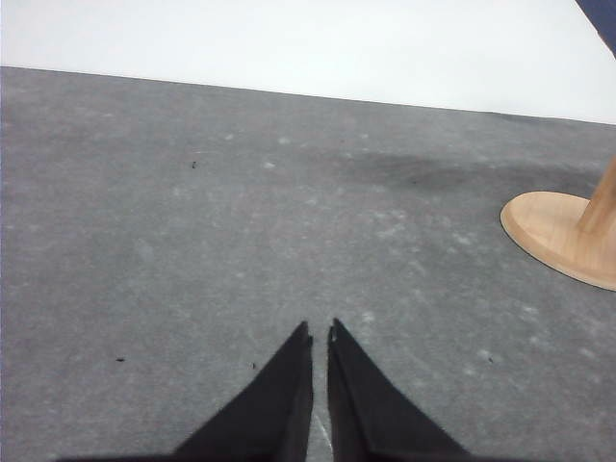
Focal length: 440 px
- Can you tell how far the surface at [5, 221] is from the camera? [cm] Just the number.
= 33.6
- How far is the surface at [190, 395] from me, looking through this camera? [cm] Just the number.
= 23.2
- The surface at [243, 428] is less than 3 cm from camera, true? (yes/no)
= No.
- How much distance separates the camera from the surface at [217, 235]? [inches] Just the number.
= 14.0
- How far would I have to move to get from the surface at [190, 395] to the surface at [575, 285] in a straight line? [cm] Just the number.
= 30.9
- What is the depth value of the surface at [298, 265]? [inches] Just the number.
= 13.3
